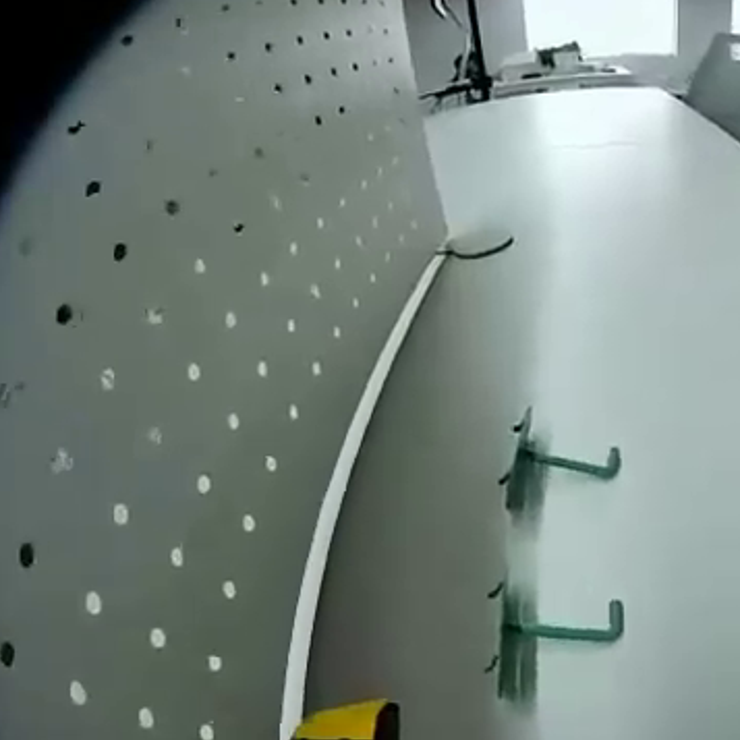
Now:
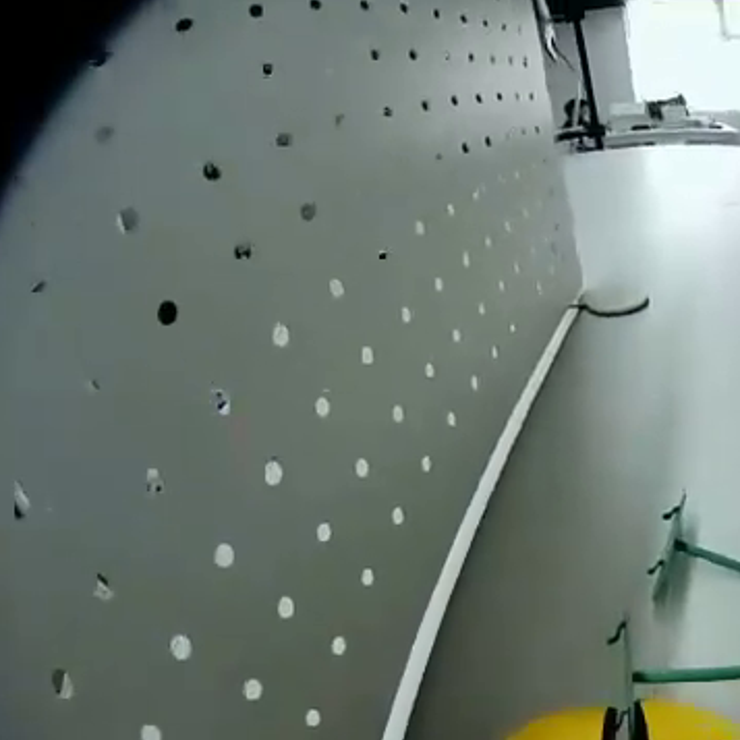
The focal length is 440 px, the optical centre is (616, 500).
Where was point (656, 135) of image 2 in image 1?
[548, 82]
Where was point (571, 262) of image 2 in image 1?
[433, 212]
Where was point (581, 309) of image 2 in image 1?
[448, 255]
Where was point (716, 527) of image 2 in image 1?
[568, 438]
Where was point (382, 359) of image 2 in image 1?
[245, 319]
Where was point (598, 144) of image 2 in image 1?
[484, 95]
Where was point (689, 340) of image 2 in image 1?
[551, 270]
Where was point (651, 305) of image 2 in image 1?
[515, 243]
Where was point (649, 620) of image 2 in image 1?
[507, 529]
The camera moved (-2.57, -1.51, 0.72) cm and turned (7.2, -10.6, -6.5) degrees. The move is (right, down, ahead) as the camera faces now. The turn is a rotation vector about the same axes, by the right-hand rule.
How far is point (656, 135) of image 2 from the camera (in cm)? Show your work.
Same point in image 1: (548, 82)
Lens distortion: too large to triangulate
Estimated depth ≈ 236.6 cm
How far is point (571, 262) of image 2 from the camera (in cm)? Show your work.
Same point in image 1: (433, 212)
Lens distortion: too large to triangulate
Estimated depth ≈ 30.6 cm
